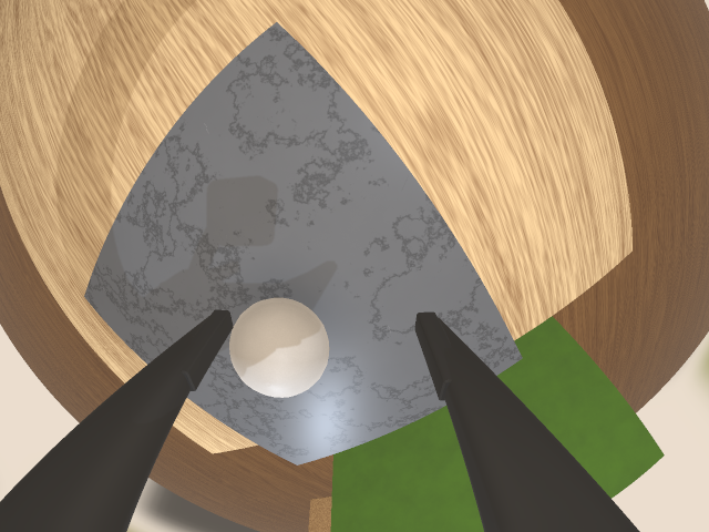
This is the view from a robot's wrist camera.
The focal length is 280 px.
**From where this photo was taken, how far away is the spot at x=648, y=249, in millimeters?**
1027 millimeters

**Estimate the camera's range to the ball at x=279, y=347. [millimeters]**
159 millimeters

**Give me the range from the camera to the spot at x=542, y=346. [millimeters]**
551 millimeters

